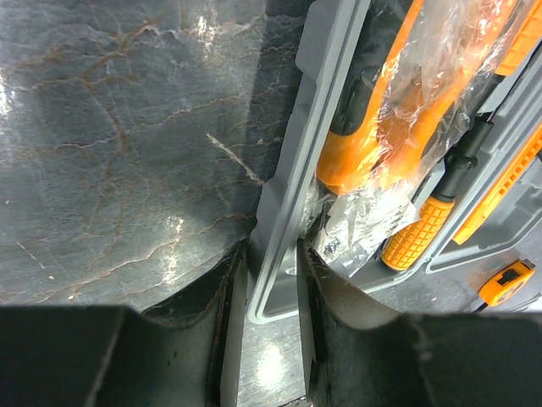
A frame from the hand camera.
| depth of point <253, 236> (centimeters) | 15 |
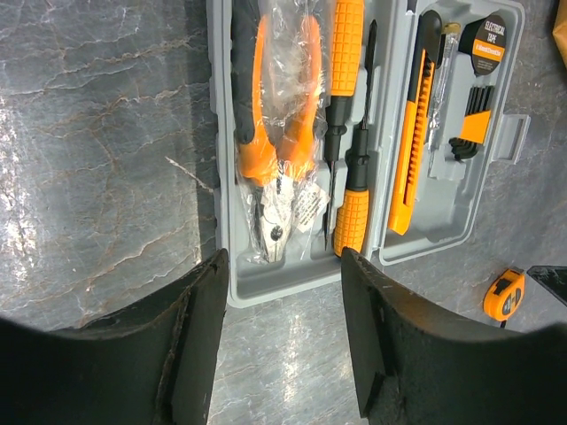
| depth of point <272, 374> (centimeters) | 30 |
